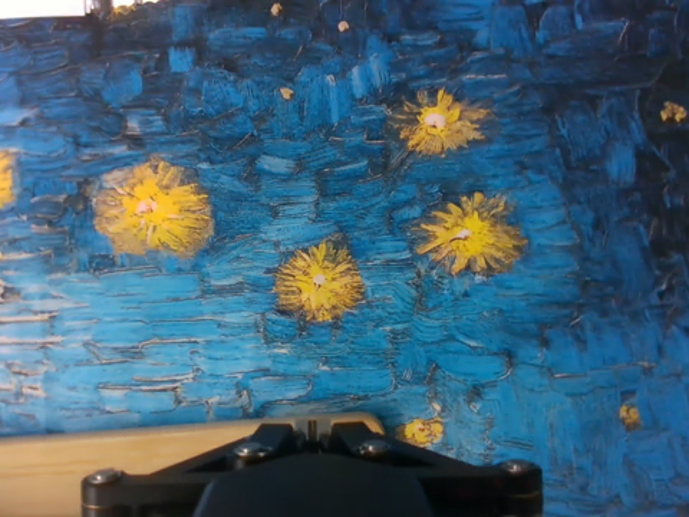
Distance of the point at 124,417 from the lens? 38.0 cm.
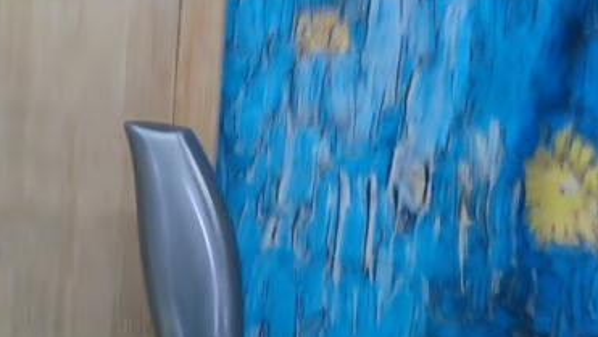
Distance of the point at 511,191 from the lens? 31.6 cm.
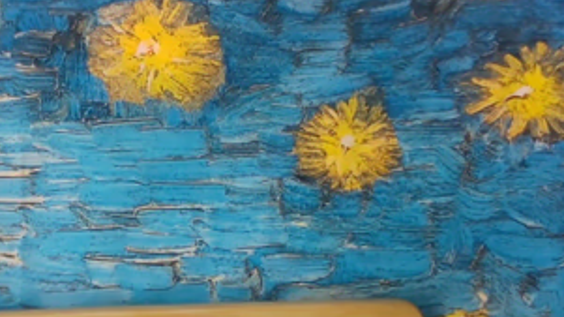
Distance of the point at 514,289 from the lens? 43.7 cm.
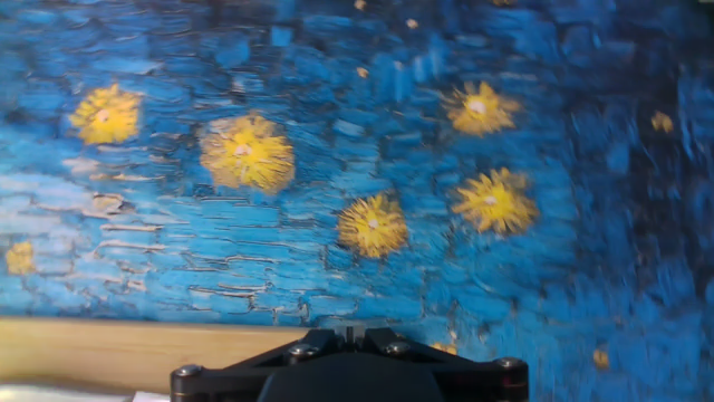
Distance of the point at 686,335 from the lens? 38.8 cm.
